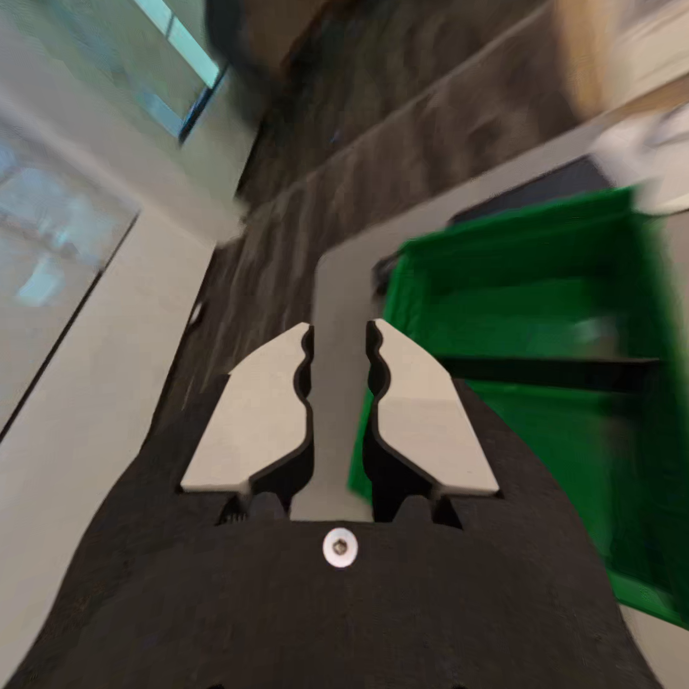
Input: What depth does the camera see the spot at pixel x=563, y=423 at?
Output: 268 millimetres.
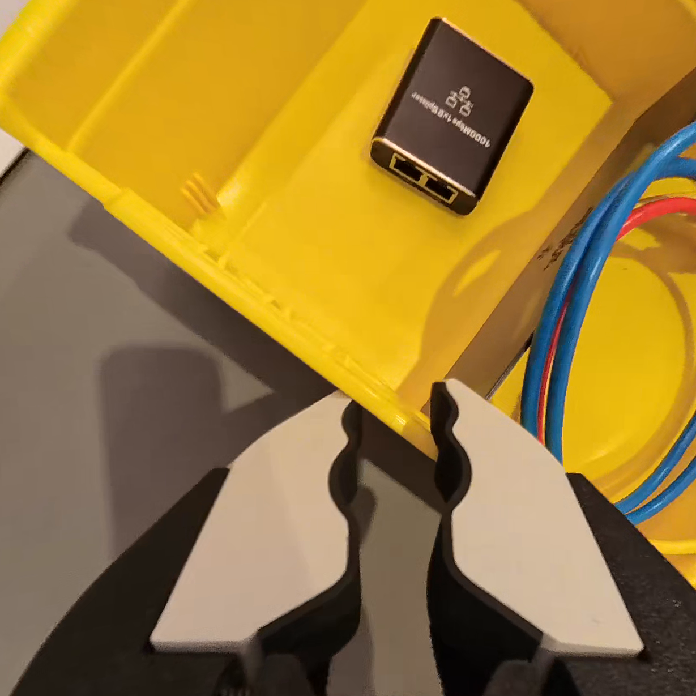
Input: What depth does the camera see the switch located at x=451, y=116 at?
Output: 203 millimetres.
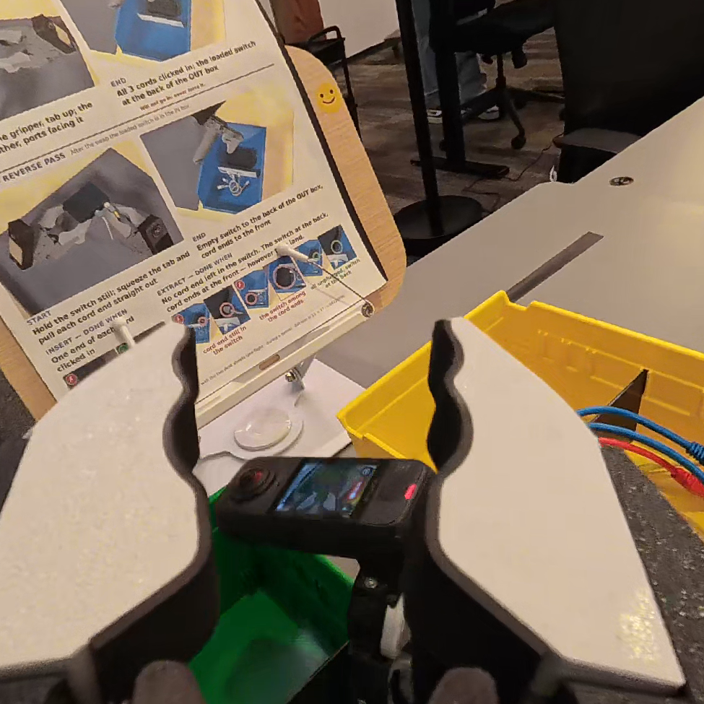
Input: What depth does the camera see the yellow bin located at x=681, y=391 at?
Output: 460 millimetres.
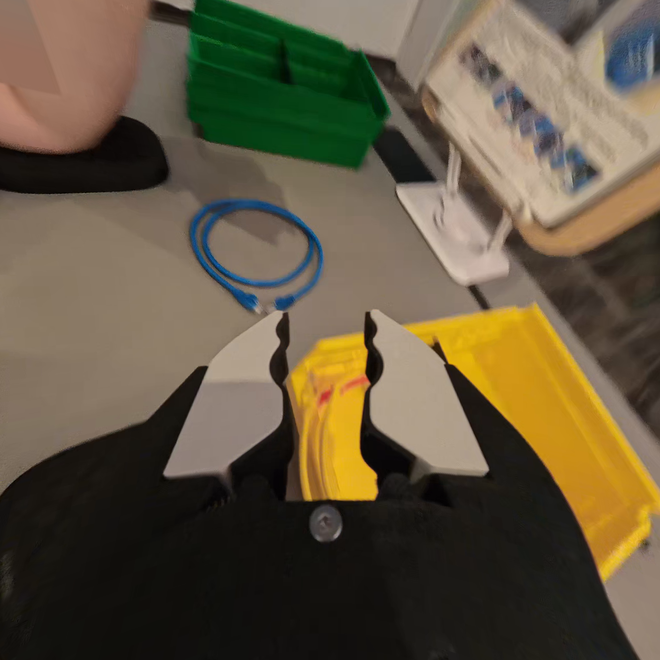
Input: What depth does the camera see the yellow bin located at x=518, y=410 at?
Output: 351 millimetres.
